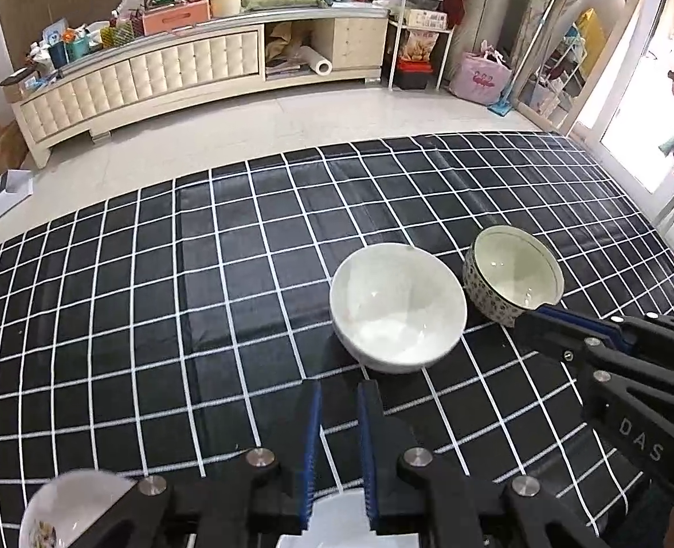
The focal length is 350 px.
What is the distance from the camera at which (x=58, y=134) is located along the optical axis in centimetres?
107.8

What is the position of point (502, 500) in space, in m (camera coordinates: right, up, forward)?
(0.037, -0.049, 0.059)

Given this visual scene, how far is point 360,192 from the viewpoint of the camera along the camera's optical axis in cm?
42.0

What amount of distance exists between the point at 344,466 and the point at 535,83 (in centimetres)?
217.8

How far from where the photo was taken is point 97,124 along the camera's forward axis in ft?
3.763

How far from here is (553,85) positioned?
1.827 m

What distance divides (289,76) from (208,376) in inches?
58.96

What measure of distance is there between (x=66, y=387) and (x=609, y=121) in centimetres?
221.1

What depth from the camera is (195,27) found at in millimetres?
1034

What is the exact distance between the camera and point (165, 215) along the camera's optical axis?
38.0 cm

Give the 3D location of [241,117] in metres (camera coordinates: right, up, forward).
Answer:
(-0.393, 0.649, 1.313)

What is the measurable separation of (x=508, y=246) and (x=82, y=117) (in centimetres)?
160.2

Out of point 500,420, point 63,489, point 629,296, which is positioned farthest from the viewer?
point 629,296

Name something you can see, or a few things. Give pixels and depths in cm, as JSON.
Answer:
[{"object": "white grid", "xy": [159, 313], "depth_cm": 30.4}, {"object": "plain white bowl", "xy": [397, 308], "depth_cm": 31.6}]

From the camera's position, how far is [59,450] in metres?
0.210

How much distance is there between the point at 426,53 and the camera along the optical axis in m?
1.449

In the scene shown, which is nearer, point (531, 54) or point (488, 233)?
point (488, 233)

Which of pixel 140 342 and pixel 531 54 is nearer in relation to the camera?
pixel 140 342
